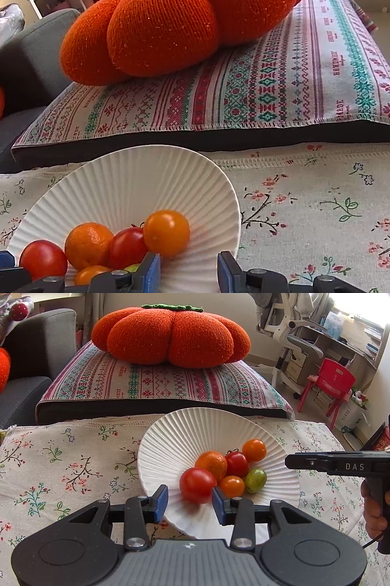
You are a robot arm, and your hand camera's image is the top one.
To grasp the large orange tomato at <167, 233>, what opening width is needed (millimeters)?
32
What distance separates the mandarin at <89, 245> from the camera (millimeters)?
229
Quick one: depth of the large orange tomato at <167, 233> (millimeters)?
206
Which one is more distant from the lens: the red tomato at <43, 260> or the white ribbed plate at <127, 187>?
white ribbed plate
